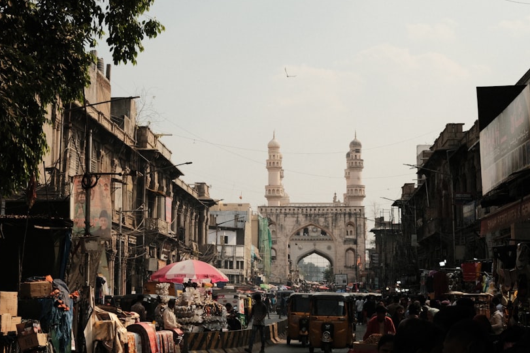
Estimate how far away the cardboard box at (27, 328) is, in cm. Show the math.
Edges: (16, 329), (40, 325)
Real span ≈ 35.8 cm
Span in the image = sqrt((40 - 16)^2 + (329 - 325)^2) = 24 px
Focal length ≈ 770 px
Distance = focal length * real span / span in the image = 770 * 35.8 / 24 = 1148.6 cm
